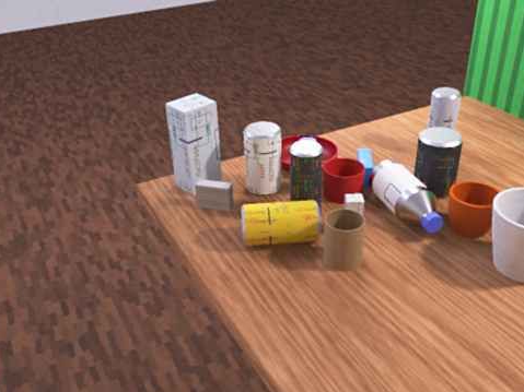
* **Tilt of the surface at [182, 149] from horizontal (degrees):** 90
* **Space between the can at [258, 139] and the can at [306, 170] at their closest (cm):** 7
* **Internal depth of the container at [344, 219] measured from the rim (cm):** 7
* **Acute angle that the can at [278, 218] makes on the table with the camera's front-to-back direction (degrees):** 87
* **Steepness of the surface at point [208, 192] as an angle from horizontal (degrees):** 89
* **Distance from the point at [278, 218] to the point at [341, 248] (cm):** 11
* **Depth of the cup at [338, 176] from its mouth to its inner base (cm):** 5
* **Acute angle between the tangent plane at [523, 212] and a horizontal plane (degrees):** 80
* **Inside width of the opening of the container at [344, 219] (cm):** 6
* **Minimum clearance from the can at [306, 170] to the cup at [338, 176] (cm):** 4
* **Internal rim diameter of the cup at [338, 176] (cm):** 7
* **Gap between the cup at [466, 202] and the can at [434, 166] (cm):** 6
